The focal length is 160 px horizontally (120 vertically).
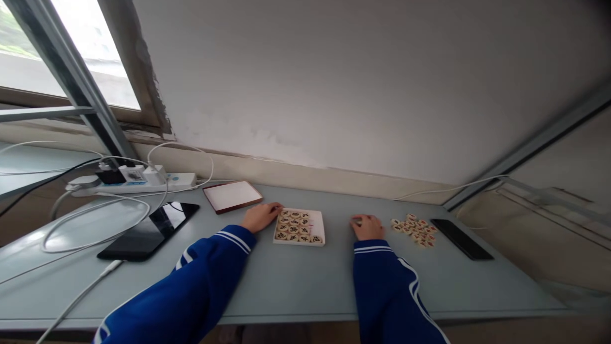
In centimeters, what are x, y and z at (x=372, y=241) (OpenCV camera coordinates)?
(15.4, 21.0, 34.9)

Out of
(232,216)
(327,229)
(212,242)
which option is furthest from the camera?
(327,229)

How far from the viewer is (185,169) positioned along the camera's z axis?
0.527 m

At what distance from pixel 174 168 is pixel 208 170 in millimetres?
125

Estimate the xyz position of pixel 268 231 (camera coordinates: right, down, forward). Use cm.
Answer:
(-8.5, 18.1, 35.6)

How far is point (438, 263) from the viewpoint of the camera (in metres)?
0.375

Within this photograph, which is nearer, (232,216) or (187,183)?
(232,216)

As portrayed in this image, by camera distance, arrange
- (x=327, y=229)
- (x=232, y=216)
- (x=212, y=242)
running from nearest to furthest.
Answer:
(x=212, y=242), (x=232, y=216), (x=327, y=229)

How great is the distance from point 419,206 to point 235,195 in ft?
2.339

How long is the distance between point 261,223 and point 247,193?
0.493 feet

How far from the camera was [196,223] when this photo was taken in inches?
14.14

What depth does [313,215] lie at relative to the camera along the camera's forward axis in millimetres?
436

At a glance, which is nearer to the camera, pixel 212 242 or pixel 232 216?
pixel 212 242

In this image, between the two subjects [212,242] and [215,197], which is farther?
[215,197]

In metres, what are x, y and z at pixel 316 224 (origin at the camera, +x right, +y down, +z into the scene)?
(0.030, 0.183, 0.411)

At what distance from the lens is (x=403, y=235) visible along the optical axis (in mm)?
432

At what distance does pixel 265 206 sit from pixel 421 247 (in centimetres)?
43.7

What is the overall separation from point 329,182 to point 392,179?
0.803 feet

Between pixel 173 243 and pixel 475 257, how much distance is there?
732mm

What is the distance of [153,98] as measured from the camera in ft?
1.250

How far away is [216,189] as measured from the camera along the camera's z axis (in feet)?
1.520

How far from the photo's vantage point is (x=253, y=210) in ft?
1.233

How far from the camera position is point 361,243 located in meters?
0.348
